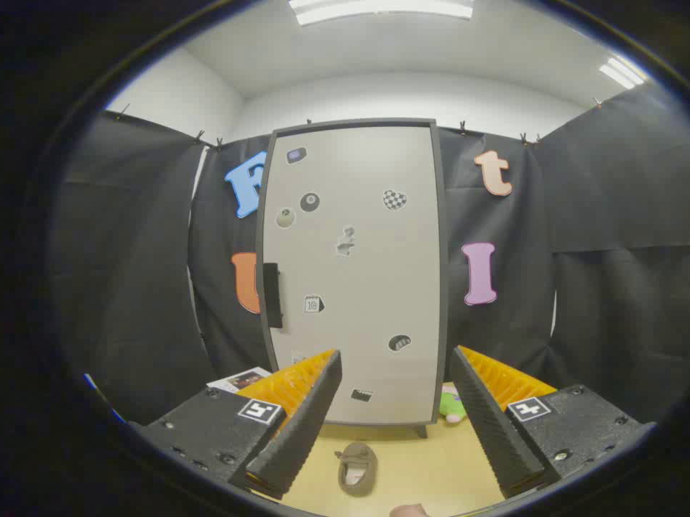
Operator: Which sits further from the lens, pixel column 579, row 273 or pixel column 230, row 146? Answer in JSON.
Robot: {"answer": "pixel column 230, row 146"}
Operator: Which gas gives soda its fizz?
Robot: Carbon dioxide
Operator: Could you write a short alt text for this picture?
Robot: A two-fingered gripper faces a pale, sticker-covered cabinet door in a space hung with dark sheets and colourful letters.
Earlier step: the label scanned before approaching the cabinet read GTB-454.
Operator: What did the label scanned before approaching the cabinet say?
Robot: GTB-454
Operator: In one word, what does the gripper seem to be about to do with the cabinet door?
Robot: Open
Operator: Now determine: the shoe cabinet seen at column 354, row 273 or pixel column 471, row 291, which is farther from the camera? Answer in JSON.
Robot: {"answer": "pixel column 471, row 291"}
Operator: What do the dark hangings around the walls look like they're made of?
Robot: They look like they're made of black fabric or thin plastic sheeting.
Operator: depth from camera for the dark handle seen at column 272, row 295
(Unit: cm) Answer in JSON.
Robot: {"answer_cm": 47.2}
